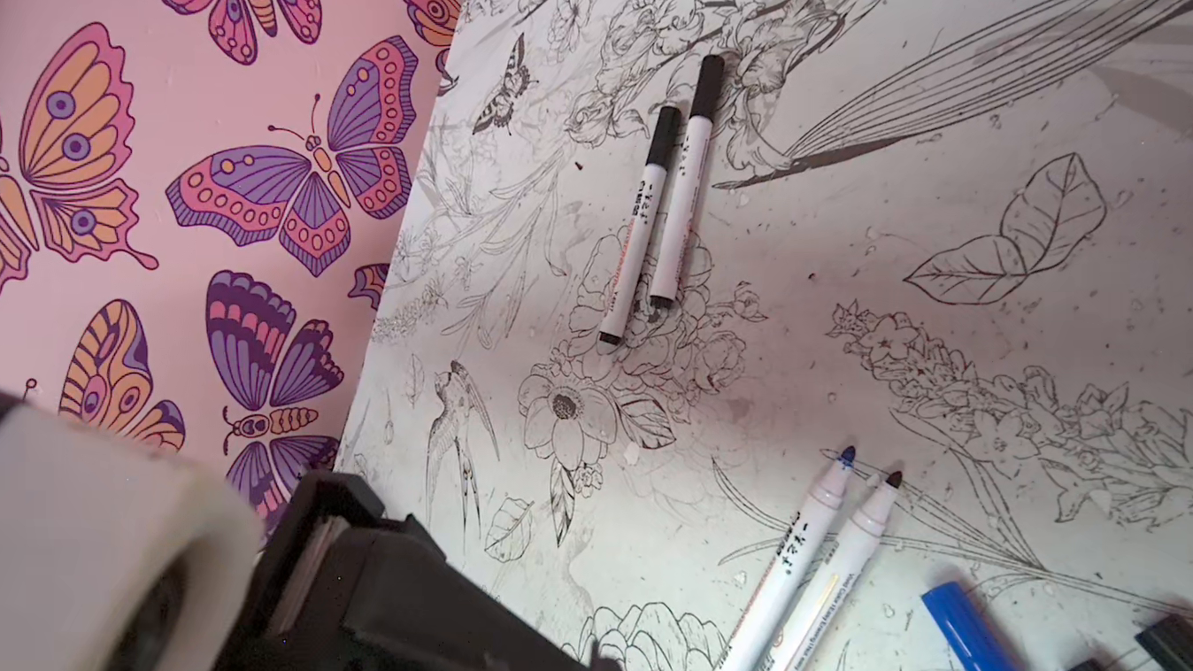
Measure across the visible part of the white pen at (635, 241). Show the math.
Actual span ~ 13.7 cm
Opposite edges: (609, 342), (671, 106)
Span in pixels = sqrt((671 - 609)**2 + (342 - 106)**2) = 244 px
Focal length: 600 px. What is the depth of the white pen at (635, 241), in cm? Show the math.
Depth = focal length * actual span / span in pixels = 600 * 13.7 / 244 = 33.7 cm
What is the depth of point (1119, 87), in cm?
20.9
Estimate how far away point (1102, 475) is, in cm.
19.4
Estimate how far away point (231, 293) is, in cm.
62.1
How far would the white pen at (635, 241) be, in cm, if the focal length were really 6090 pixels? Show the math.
Depth = focal length * actual span / span in pixels = 6090 * 13.7 / 244 = 341.9 cm
